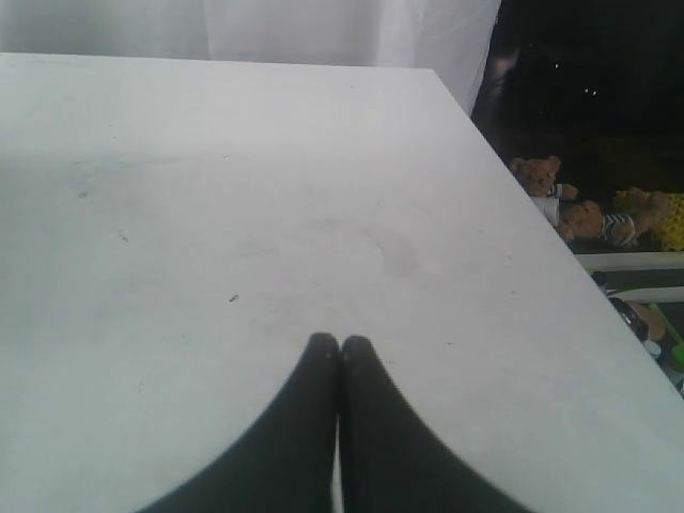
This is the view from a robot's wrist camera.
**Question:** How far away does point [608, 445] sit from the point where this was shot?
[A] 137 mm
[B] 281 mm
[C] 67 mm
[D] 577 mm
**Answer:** B

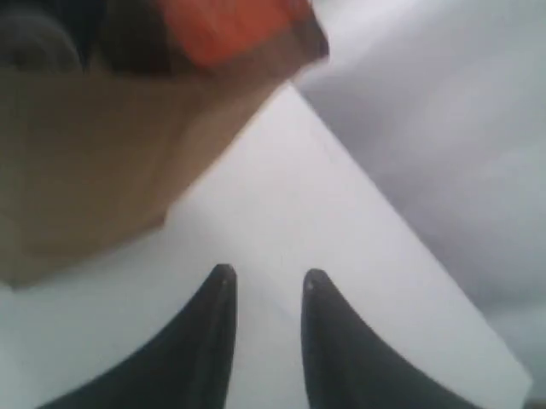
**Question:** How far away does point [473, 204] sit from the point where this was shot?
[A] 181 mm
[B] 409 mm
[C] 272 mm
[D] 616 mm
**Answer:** D

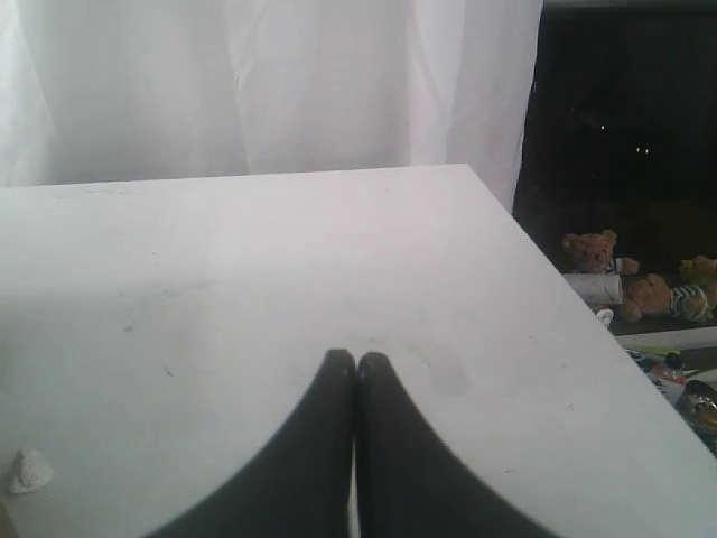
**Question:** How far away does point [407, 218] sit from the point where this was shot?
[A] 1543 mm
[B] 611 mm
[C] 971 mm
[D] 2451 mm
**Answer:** B

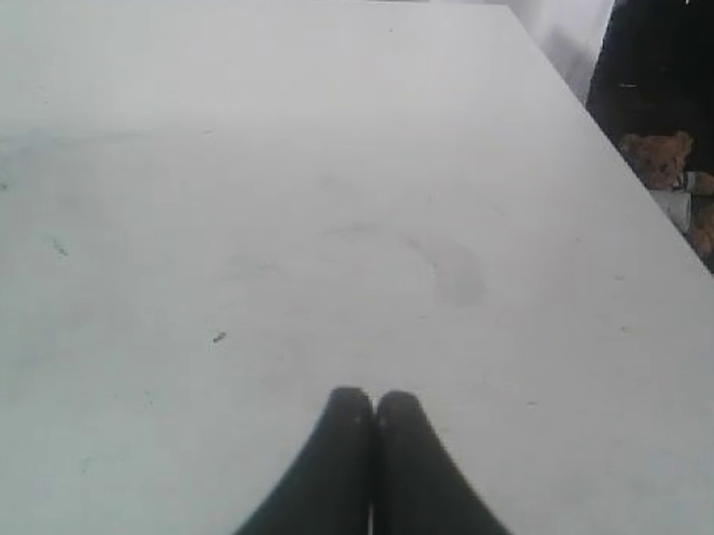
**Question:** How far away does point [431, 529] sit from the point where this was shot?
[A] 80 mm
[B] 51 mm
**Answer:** A

